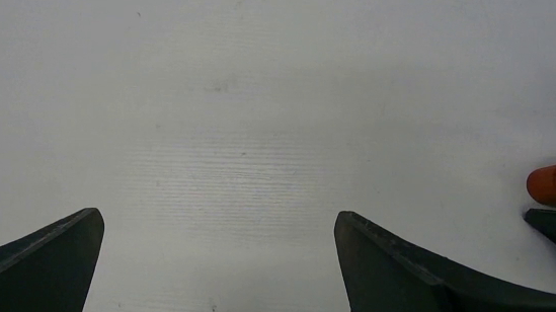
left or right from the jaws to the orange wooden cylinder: right
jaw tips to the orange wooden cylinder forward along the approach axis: 4.1 inches
